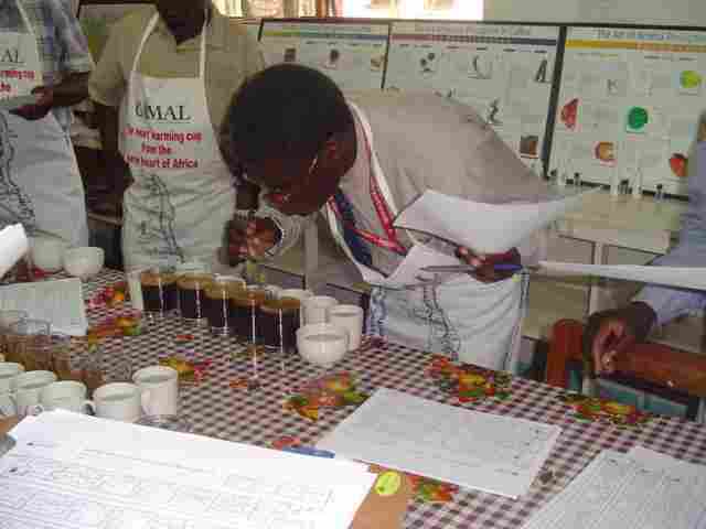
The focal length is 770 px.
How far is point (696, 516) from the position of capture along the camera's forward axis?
1112 millimetres

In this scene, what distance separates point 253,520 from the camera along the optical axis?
2.64 feet

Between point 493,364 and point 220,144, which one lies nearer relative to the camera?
point 493,364

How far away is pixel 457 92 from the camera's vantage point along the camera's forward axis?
340 cm

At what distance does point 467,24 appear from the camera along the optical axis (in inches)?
133

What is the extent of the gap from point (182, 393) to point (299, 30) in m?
2.80

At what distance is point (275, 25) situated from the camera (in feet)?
13.3

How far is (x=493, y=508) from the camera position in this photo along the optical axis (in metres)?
1.16

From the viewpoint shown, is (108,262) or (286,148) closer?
(286,148)

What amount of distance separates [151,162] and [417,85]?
54.5 inches

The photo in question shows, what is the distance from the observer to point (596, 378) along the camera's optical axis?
1.61 m

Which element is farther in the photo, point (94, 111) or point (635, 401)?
point (94, 111)

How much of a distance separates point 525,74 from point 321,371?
204cm

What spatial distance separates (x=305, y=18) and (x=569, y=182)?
65.7 inches

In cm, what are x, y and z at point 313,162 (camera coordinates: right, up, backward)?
(-8, 20, -153)

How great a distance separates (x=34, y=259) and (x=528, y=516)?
1681 mm

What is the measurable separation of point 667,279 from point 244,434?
2.61 ft

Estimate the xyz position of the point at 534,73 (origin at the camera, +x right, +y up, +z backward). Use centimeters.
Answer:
(75, 79, -319)

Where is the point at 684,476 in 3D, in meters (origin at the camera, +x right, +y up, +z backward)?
(0.52, -0.33, -1.21)

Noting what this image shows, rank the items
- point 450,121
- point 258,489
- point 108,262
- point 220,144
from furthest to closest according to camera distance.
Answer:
1. point 108,262
2. point 220,144
3. point 450,121
4. point 258,489

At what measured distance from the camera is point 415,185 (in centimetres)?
174

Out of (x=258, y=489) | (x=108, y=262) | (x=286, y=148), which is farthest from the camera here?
(x=108, y=262)

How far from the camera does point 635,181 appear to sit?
2986 millimetres
